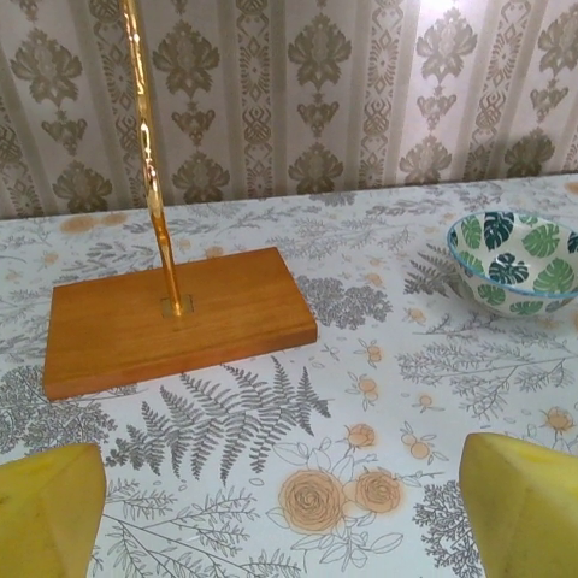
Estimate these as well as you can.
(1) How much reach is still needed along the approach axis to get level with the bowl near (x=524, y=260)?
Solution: 336 mm
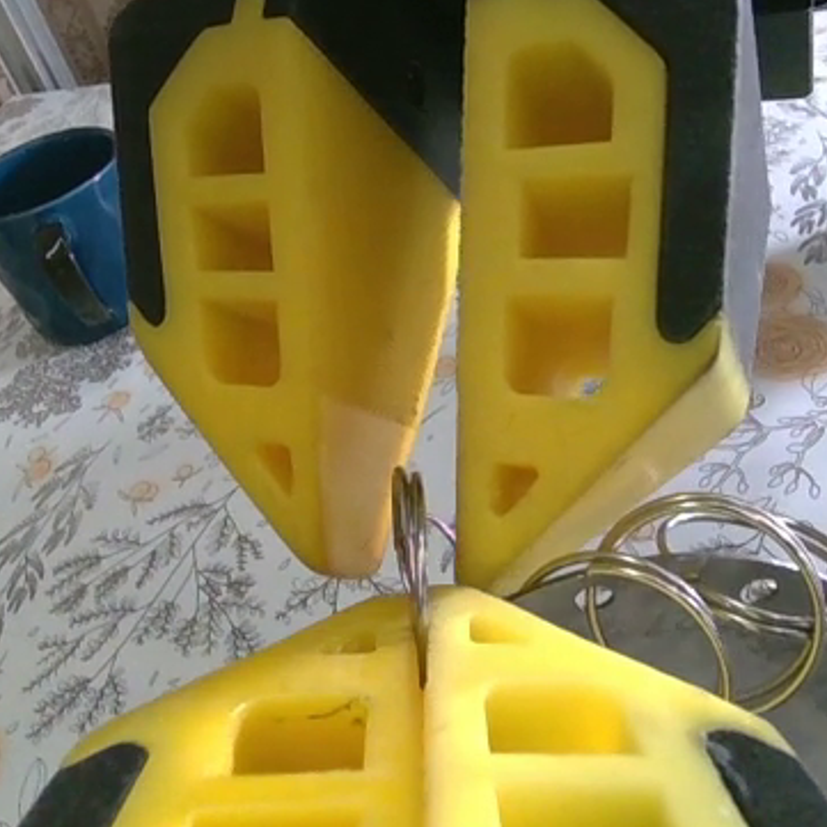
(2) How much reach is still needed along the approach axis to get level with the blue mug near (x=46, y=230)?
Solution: 323 mm
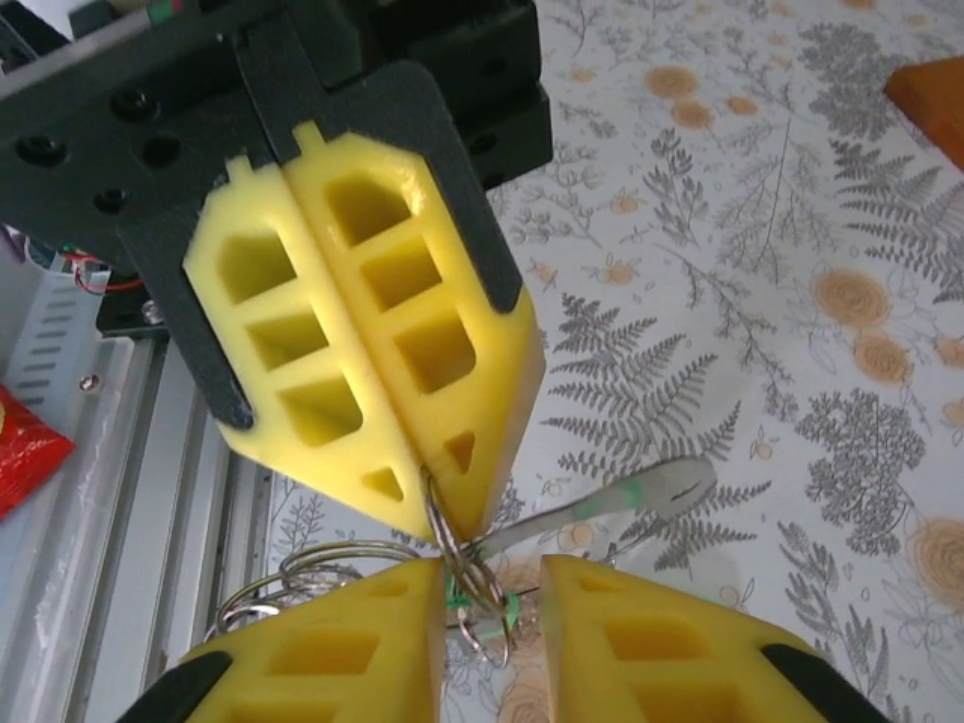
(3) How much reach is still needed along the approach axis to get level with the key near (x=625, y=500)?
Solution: 149 mm
